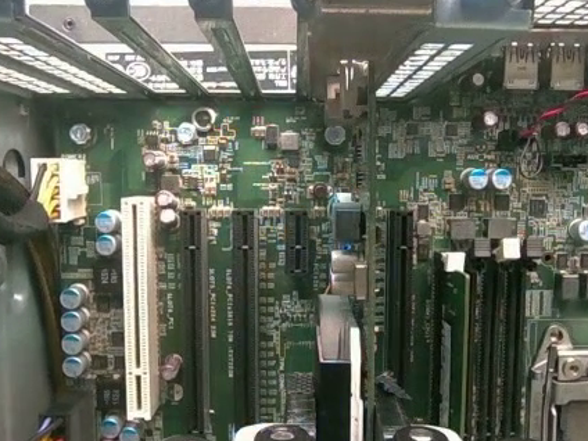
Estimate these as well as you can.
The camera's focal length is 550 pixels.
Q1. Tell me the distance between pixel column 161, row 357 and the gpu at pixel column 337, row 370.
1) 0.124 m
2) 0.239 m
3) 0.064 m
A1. 1

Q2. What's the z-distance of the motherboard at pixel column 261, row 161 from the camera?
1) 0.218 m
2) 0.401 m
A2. 1

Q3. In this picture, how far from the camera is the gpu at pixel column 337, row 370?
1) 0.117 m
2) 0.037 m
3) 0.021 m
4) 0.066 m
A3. 1

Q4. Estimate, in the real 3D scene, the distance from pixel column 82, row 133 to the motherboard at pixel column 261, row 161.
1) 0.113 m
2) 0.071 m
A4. 2

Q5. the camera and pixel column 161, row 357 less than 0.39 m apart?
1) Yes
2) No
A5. 1

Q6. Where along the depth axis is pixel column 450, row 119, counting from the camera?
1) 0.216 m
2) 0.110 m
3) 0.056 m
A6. 1

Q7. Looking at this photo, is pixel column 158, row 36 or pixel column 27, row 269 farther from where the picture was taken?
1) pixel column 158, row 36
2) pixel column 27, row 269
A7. 2

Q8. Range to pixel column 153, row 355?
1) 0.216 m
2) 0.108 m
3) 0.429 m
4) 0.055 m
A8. 1

